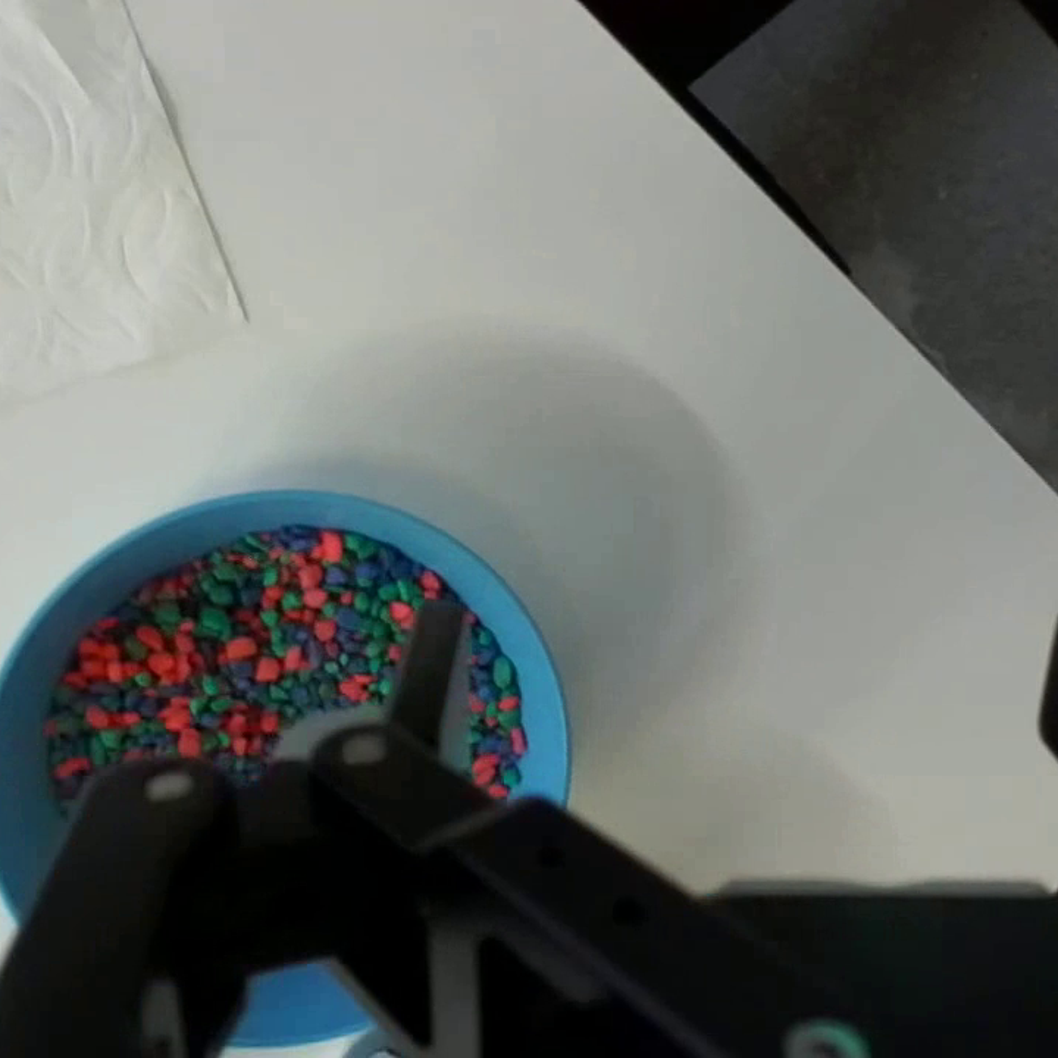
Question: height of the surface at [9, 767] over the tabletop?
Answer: 2.2 in

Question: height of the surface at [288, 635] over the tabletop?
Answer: 1.4 in

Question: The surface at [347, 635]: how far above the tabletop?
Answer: 1.4 in

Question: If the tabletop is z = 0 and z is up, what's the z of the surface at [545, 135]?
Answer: 0.0 in

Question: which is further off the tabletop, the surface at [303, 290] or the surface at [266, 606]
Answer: the surface at [266, 606]

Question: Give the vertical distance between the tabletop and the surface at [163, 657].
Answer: 1.4 in

